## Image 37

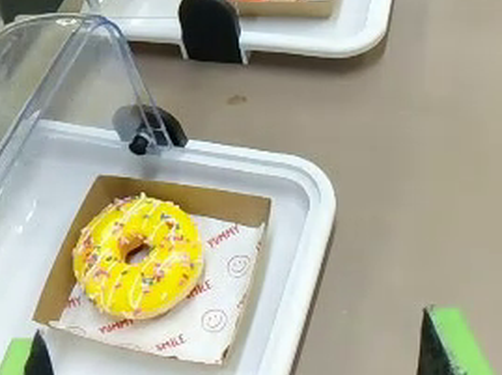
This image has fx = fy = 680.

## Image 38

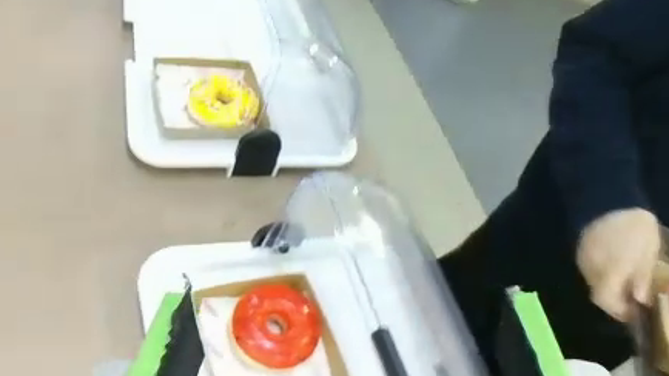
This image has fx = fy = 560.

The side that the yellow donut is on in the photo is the left.
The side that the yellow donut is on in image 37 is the left.
